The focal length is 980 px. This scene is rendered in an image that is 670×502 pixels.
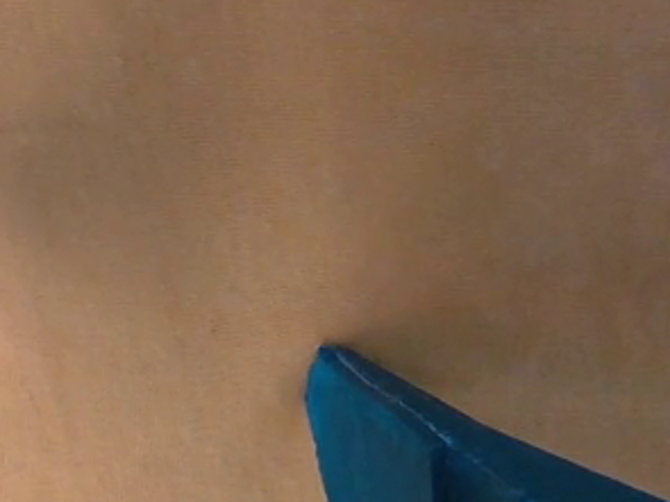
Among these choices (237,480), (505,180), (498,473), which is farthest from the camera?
(237,480)

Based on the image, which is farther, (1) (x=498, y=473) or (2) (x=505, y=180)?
(2) (x=505, y=180)

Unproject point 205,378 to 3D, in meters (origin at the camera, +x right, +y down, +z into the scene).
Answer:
(-0.021, 0.021, 0.160)

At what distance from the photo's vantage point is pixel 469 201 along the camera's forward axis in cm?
13.8

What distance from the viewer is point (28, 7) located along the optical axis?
0.138m

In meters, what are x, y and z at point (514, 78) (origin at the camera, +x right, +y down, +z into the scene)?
(0.021, -0.021, 0.130)

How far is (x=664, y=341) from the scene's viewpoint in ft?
0.461

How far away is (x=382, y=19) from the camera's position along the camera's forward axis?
0.129m

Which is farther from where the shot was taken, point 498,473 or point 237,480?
point 237,480

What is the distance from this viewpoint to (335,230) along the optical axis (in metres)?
0.143

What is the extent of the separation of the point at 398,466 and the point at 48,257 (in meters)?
0.069

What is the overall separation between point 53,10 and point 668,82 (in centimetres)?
8.0

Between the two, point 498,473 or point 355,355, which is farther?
point 355,355

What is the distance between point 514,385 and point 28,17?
0.088m

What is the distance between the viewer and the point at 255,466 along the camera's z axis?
166mm

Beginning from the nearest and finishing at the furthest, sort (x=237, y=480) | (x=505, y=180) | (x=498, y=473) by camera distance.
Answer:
(x=498, y=473) → (x=505, y=180) → (x=237, y=480)

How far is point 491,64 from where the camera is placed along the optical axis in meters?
0.129

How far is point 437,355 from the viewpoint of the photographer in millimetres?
149

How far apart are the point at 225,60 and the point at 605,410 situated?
0.232 feet

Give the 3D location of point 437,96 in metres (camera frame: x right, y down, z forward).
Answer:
(0.012, -0.020, 0.132)

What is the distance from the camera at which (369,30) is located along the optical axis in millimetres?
130
